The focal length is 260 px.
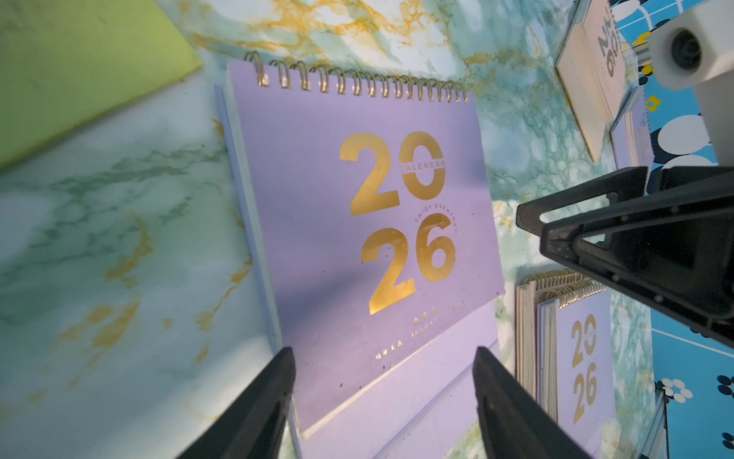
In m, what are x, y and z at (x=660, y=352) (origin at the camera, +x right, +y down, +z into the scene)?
(0.659, 0.302, 0.601)

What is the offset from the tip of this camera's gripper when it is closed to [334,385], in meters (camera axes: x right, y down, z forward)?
(-0.021, 0.023, 0.023)

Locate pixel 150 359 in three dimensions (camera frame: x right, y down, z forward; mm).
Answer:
(-79, 46, 88)

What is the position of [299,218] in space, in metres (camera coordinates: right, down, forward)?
(-0.034, 0.001, 0.110)

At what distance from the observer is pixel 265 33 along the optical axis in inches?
4.44

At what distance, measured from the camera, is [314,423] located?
0.375 ft

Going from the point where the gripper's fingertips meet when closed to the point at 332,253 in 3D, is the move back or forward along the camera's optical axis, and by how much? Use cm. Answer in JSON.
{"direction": "forward", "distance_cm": 2.3}

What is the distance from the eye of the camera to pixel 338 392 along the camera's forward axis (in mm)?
119

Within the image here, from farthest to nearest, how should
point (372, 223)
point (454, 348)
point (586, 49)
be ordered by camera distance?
point (586, 49)
point (454, 348)
point (372, 223)

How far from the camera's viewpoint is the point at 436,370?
0.17 metres

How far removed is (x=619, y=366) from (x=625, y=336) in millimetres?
55

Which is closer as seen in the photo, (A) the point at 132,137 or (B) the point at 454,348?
(A) the point at 132,137

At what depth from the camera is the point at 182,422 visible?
93 millimetres

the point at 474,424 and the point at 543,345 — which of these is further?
the point at 543,345

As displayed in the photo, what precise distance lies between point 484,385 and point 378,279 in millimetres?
63

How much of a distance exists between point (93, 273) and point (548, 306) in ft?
0.89

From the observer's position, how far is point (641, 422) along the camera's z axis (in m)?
0.47

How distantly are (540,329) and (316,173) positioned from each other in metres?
0.22

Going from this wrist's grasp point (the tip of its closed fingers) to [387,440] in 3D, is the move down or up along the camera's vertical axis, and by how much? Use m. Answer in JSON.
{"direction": "down", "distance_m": 0.067}

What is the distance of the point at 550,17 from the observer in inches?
11.52

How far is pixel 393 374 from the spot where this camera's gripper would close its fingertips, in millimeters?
62

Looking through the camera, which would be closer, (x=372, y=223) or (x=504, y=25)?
(x=372, y=223)

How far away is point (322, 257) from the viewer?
0.12m

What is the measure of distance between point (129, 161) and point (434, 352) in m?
0.17

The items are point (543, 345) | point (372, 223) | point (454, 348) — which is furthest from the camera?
point (543, 345)

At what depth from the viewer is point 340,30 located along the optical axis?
0.13 metres

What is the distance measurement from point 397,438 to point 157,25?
211mm
